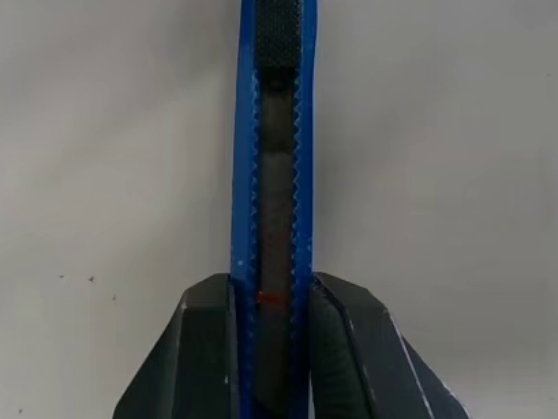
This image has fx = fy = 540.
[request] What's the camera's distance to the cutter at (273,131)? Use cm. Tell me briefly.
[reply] Along the camera's viewing axis, the cutter at (273,131) is 9.6 cm out.
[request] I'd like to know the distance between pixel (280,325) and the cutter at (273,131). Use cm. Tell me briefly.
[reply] The 3D distance between pixel (280,325) and the cutter at (273,131) comes to 3.4 cm.
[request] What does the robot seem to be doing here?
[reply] Gripping a box cutter
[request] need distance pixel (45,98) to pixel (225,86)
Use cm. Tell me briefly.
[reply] The vector from pixel (45,98) to pixel (225,86) has a length of 3.8 cm.
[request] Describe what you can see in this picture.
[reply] A blue utility knife with a dark slider and a toothed track sits between two dark gripper fingers, against a pale background with a few small specks.
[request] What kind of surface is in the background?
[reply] It is a plain, pale grey-white surface with a few small dark specks.
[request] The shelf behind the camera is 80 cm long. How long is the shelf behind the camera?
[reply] 80 cm
